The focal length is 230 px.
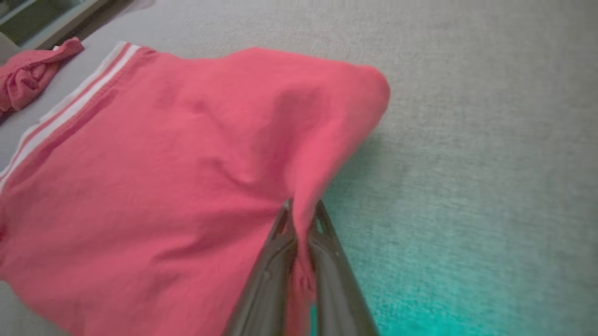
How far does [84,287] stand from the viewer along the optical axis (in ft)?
0.34

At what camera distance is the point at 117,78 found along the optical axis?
0.513 ft

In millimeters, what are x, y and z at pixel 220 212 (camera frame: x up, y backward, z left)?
(-11, -100, 34)

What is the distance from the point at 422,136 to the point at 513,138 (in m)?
0.04

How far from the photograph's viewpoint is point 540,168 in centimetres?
9.3

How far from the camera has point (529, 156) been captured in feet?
0.32

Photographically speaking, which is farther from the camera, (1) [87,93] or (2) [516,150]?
(1) [87,93]

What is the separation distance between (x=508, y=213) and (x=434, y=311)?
5.0 cm

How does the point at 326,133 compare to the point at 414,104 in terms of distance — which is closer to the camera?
the point at 326,133

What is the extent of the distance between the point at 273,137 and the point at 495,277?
10.1 cm

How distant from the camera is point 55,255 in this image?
0.11m

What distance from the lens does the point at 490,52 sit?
126mm

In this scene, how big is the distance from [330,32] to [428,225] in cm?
15.7

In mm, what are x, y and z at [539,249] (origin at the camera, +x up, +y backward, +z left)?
(-24, -82, -90)

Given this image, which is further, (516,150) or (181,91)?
(181,91)

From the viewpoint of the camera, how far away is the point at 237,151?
104mm

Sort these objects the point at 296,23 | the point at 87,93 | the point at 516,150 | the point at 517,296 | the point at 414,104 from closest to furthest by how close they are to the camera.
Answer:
the point at 517,296
the point at 516,150
the point at 414,104
the point at 87,93
the point at 296,23

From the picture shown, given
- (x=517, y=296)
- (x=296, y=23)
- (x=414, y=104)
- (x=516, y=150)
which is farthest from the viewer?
(x=296, y=23)

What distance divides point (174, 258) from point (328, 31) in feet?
0.60

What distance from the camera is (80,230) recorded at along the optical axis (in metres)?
0.11

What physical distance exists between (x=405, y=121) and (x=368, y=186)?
0.138 feet

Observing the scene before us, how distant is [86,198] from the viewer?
114 millimetres

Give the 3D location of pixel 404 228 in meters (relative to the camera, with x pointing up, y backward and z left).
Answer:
(-0.018, -0.097, -0.045)
